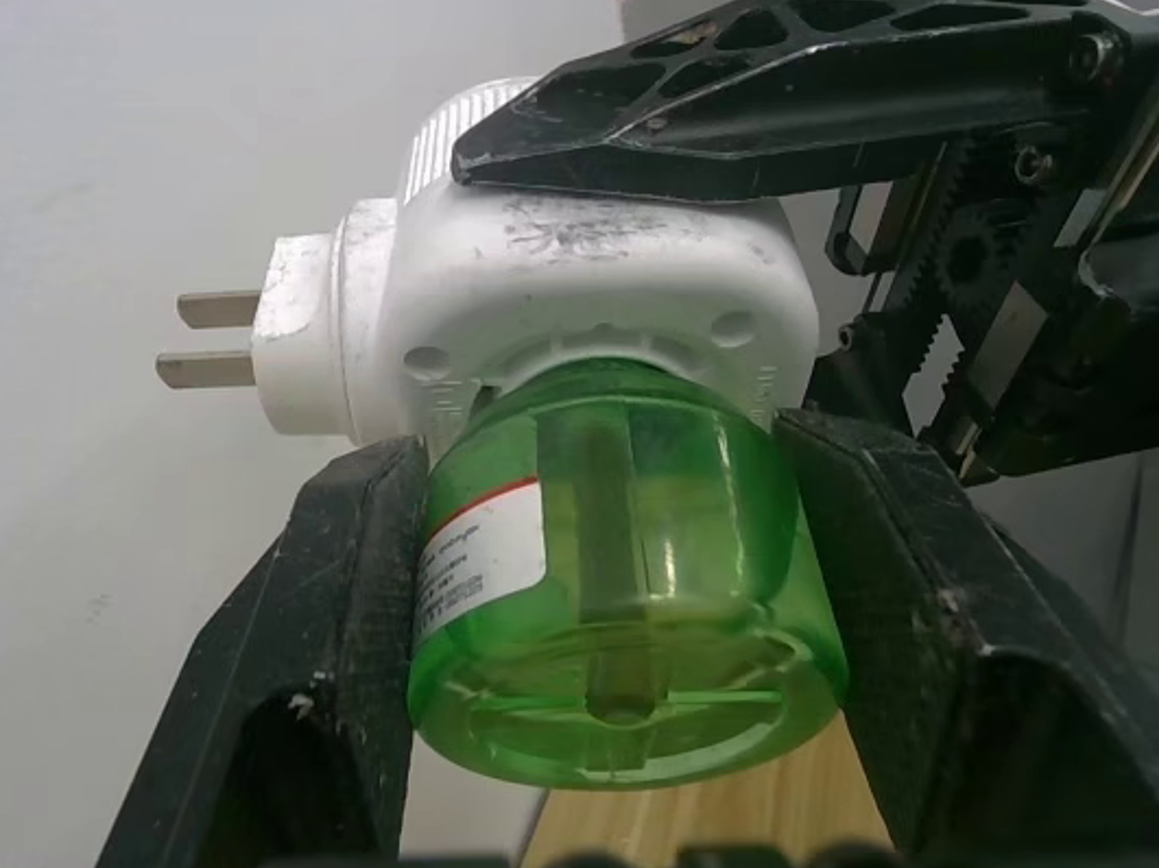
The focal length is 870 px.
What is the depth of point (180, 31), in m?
0.27
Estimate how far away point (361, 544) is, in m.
0.07
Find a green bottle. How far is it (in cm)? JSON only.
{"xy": [627, 629], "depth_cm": 7.0}
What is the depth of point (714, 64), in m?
0.10
